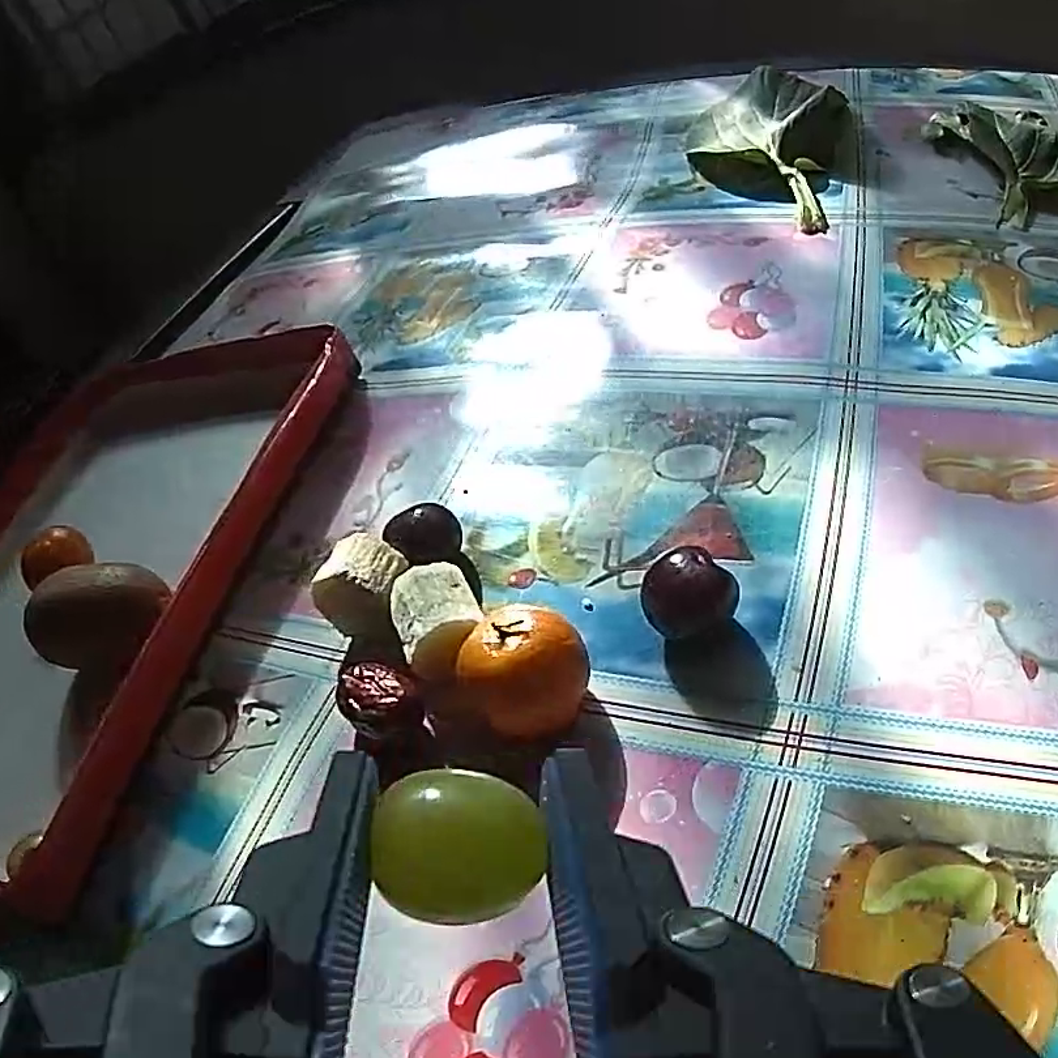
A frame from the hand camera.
Quick check: the tangerine near (524, 666) wider than 0.02 m?
=> Yes
Depth comparison between the red-rimmed white tray and the tangerine near (524, 666): which is farther?
=> red-rimmed white tray
Find the distance between the tangerine near (524, 666) and the red-rimmed white tray near (175, 455). [meters]
=> 0.270
